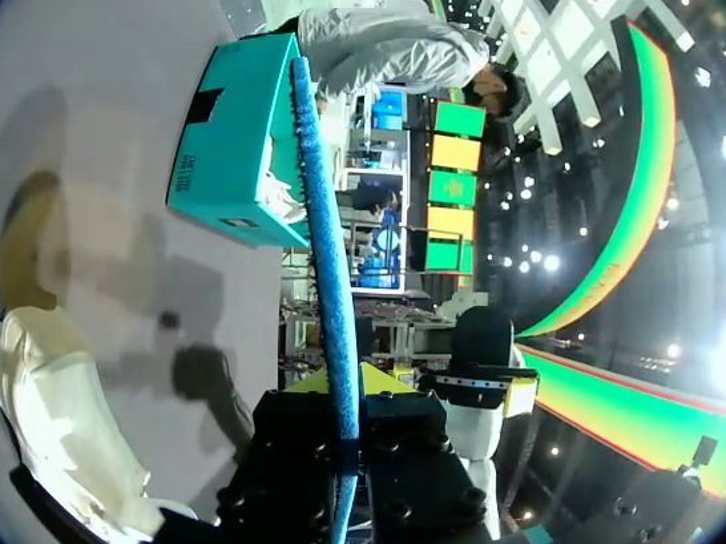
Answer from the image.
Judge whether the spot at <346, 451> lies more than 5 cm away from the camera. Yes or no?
Yes
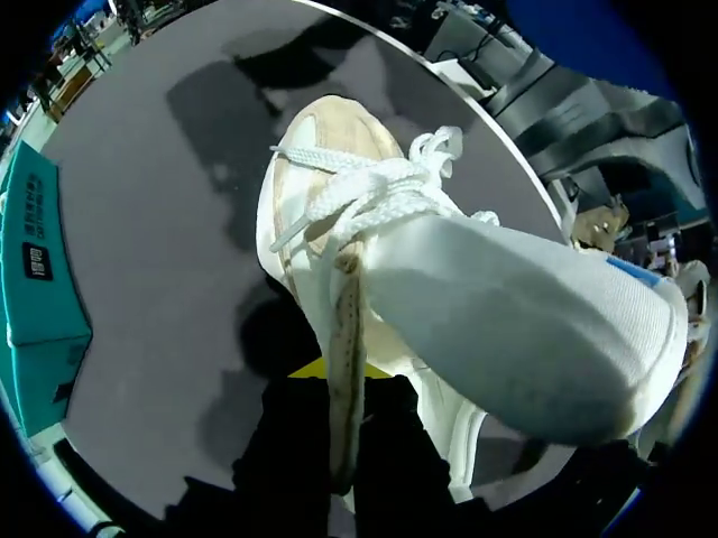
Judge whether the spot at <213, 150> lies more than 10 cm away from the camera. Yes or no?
Yes
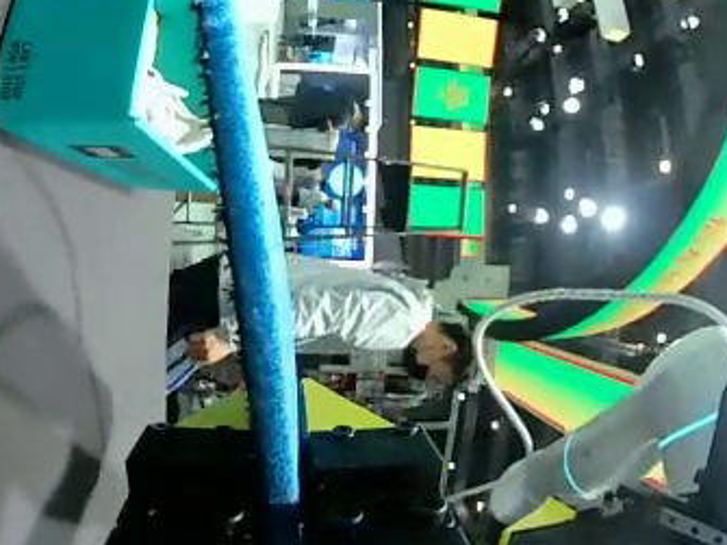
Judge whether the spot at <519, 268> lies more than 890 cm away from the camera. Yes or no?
No
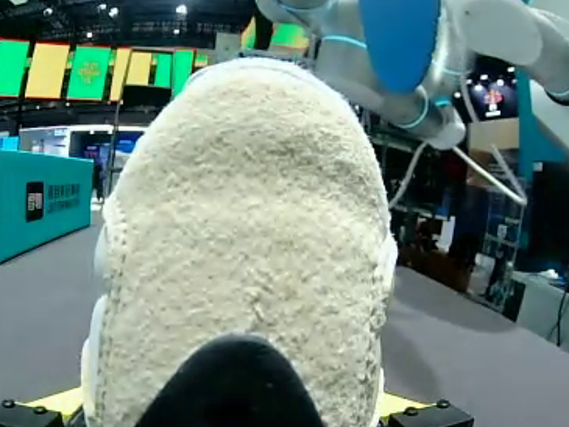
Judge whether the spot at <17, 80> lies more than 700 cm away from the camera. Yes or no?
No
